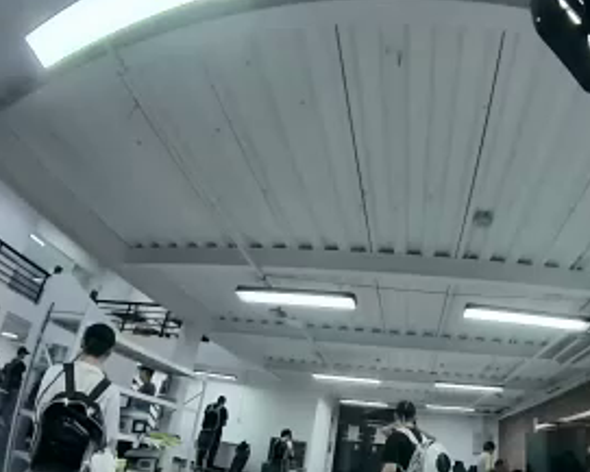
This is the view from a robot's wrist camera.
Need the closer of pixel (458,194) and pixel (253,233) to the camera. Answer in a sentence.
Between pixel (458,194) and pixel (253,233), the one that comes first in depth is pixel (458,194).
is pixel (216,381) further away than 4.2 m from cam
Yes
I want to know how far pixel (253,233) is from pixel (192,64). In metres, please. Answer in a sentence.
A string stretched from pixel (253,233) to pixel (192,64) would measure 1.56 m.
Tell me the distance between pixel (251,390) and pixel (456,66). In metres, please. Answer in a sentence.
The real-world distance between pixel (251,390) and pixel (456,66) is approximately 5.50 m.
